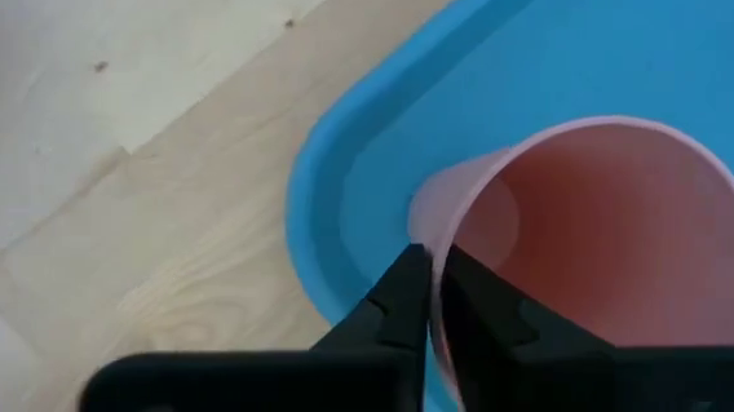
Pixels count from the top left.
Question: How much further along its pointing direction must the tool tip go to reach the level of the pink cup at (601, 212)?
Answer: 3.2 centimetres

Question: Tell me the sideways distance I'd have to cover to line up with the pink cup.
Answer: right 6.1 centimetres

